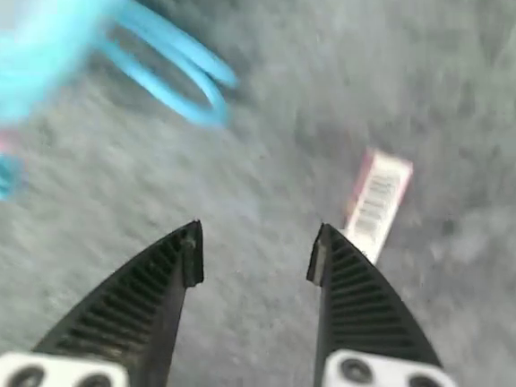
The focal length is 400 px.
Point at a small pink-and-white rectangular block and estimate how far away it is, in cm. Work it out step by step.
Location: (377, 202)
Edges: (351, 196), (395, 214)
Size in the image = √((395 - 351)² + (214 - 196)²) = 48 px
Real size ≈ 2.0 cm
Depth = focal length · real size / size in the image = 400 · 2.0 / 48 = 16.7 cm
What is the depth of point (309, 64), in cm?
16.2
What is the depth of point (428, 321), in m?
0.199
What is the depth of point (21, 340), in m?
0.196
